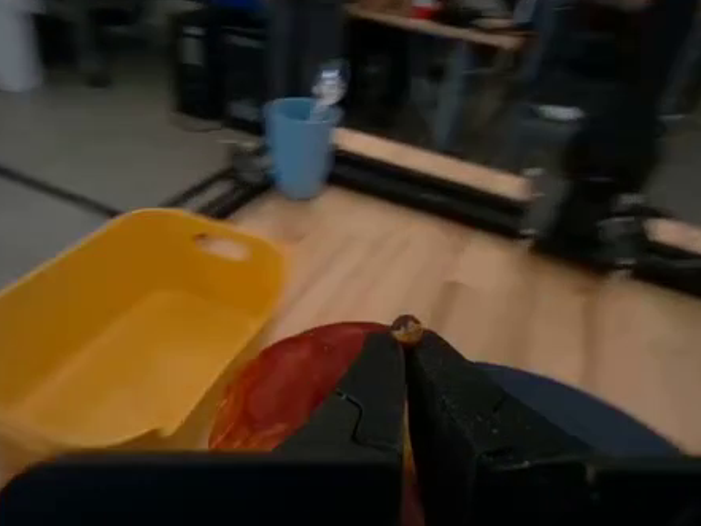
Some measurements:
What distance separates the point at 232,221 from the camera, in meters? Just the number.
0.568
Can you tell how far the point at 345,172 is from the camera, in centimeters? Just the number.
66.5
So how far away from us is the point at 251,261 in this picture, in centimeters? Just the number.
41.2
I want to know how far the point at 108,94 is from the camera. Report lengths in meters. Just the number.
3.115
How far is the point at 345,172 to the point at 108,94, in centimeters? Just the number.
298.0
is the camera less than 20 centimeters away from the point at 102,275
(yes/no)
No.
